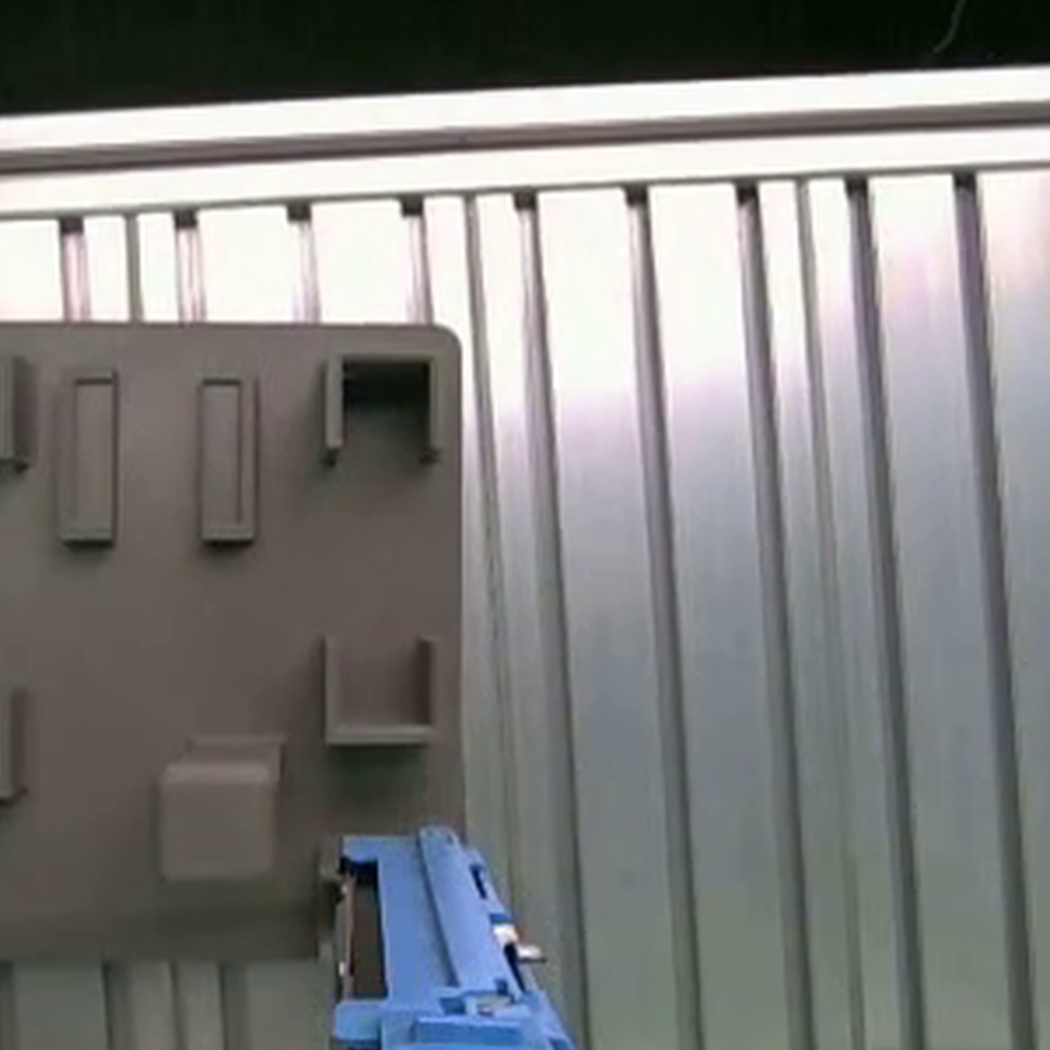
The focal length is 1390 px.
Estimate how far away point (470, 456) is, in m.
0.48
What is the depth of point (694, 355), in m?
0.49
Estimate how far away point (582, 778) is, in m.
0.48
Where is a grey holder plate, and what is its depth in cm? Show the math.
Location: (159, 600)
Edges: (155, 327), (155, 957)
Apparent size = 957 - 327 = 630 px
Physical size: about 21.4 cm
Distance from the camera = focal length * physical size / apparent size = 1390 * 21.4 / 630 = 47.2 cm
